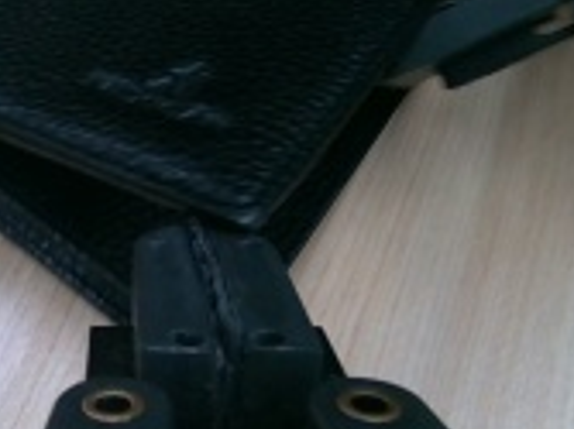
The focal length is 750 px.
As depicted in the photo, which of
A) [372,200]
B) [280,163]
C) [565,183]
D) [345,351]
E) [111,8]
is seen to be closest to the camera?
[280,163]

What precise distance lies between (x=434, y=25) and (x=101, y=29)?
5.5cm

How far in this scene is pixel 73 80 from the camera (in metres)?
0.106

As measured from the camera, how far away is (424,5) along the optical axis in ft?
0.425

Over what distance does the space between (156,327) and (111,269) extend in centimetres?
4.0

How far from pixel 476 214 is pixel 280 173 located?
0.098 m

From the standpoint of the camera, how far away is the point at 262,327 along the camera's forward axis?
0.257 feet

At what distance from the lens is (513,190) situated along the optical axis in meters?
0.192

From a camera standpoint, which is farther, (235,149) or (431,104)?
(431,104)

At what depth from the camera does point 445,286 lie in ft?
0.566

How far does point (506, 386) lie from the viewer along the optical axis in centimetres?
16.7

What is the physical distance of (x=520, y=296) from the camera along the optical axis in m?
0.179

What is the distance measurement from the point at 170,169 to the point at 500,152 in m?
0.121

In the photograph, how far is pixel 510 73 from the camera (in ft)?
0.692

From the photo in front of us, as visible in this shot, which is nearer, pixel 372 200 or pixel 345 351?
pixel 345 351

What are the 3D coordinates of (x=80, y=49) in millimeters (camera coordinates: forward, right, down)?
(113, -32, -26)

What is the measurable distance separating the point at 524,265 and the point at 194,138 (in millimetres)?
108

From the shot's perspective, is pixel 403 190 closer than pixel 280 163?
No

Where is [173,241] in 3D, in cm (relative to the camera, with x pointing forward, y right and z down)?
(9.3, -1.4, 0.3)

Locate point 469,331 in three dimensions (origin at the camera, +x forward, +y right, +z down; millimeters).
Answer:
(169, 37, 25)

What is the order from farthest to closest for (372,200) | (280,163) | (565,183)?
(565,183) > (372,200) > (280,163)

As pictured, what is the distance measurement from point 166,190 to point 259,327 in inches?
1.00

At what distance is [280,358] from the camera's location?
0.249 feet
